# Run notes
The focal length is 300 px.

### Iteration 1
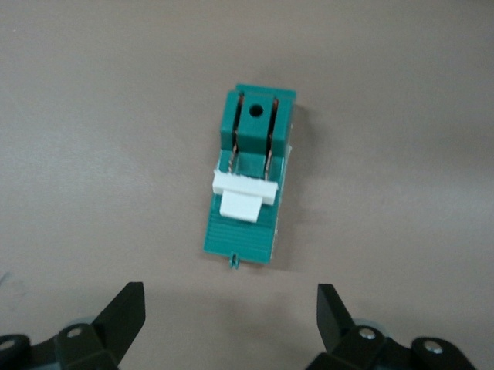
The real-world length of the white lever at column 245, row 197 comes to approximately 37 millimeters.
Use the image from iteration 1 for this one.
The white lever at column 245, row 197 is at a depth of 179 millimeters.

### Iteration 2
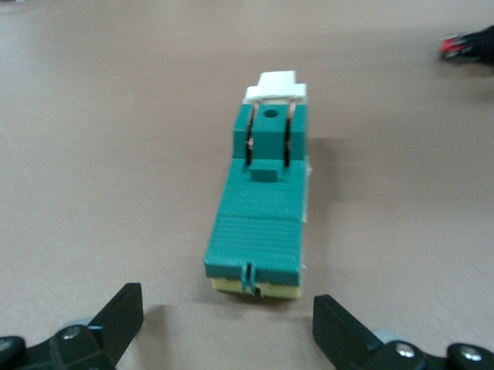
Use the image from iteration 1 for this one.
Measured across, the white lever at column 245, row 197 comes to 25 millimeters.
